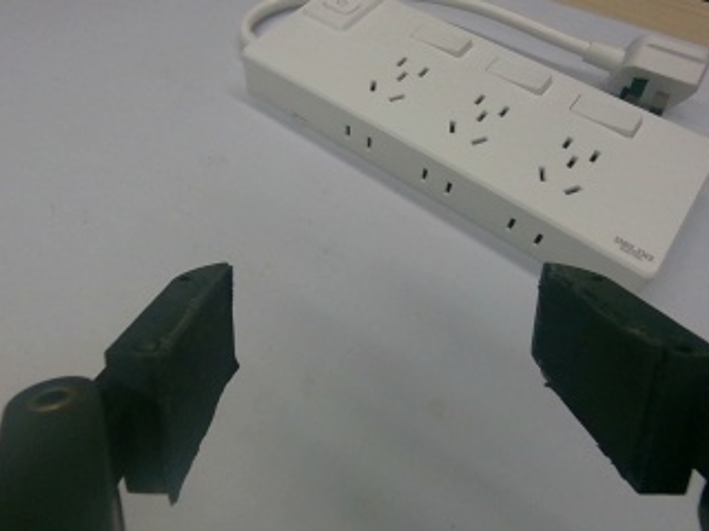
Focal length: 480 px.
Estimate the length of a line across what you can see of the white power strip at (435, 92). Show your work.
Actual span ~ 24.4 cm
Opposite edges: (241, 29), (704, 180)
Span in pixels = sqrt((704 - 241)**2 + (180 - 29)**2) = 487 px
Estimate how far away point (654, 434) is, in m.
0.069
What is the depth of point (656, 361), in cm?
6.8
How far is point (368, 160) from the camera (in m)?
0.234
